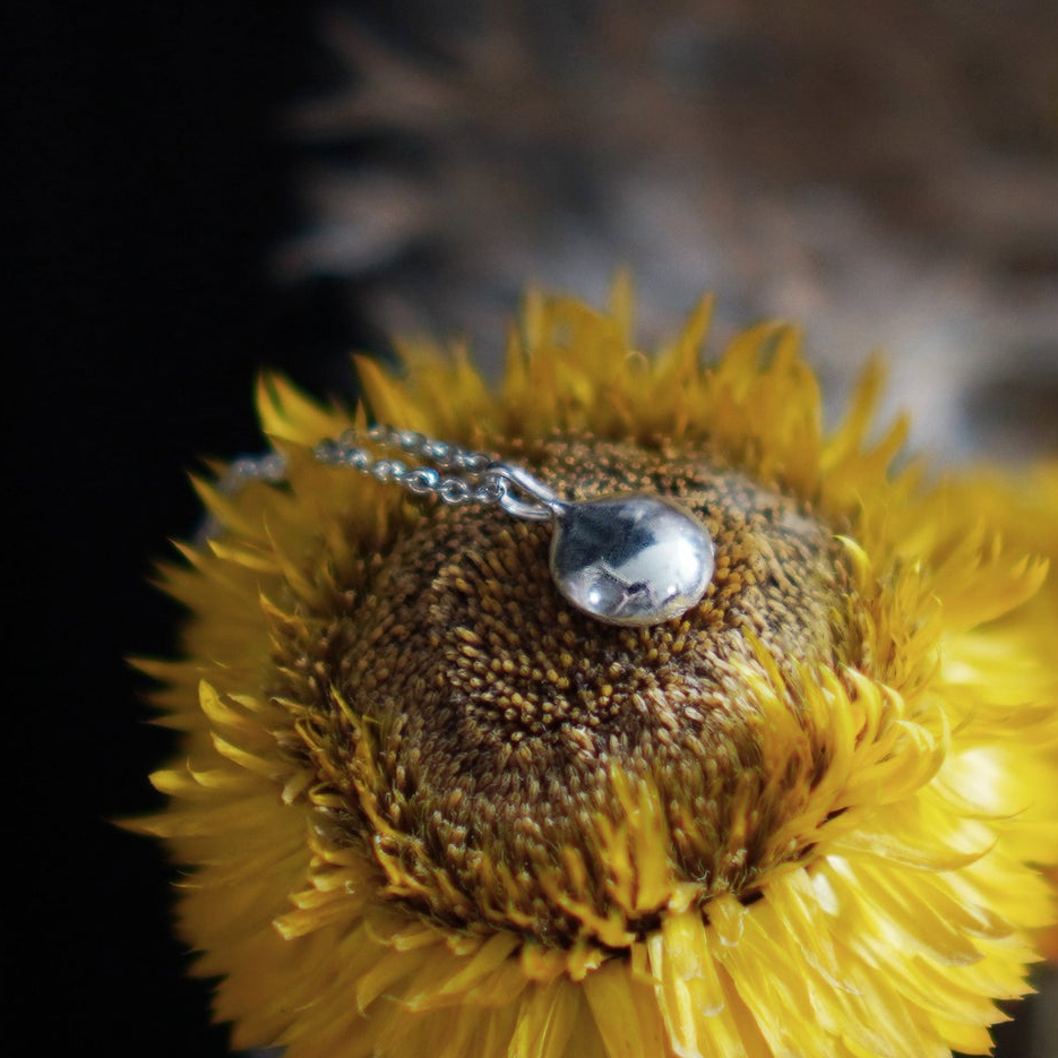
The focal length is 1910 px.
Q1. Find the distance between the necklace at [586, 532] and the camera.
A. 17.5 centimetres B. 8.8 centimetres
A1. B

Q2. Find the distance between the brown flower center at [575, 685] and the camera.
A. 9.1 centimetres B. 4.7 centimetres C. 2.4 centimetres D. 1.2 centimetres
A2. A

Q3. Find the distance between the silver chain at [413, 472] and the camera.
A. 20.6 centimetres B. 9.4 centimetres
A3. B

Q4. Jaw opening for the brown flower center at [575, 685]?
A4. 2.5 centimetres.

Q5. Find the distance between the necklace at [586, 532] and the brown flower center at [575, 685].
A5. 0.8 centimetres.

